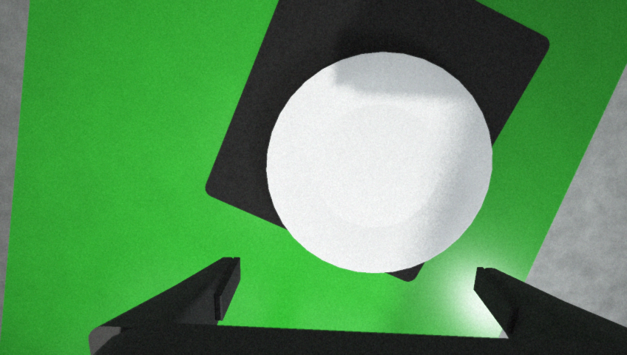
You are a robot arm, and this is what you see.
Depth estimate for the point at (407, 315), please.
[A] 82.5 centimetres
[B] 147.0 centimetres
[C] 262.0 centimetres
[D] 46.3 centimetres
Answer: D
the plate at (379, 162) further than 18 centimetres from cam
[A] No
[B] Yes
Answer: B
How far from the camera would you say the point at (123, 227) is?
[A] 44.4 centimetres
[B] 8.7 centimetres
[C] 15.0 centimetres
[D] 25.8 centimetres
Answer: A
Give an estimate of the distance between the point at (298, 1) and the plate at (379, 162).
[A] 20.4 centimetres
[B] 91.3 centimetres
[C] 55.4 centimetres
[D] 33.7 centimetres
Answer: A
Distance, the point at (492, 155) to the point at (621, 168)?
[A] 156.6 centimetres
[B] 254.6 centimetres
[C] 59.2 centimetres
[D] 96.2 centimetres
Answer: D
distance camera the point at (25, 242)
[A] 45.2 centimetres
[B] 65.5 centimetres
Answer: A
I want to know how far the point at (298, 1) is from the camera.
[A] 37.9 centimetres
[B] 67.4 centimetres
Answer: A
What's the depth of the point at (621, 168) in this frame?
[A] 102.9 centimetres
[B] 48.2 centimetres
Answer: A
